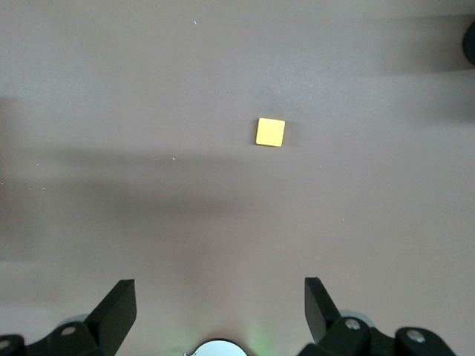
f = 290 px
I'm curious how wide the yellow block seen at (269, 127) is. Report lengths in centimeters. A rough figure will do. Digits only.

5

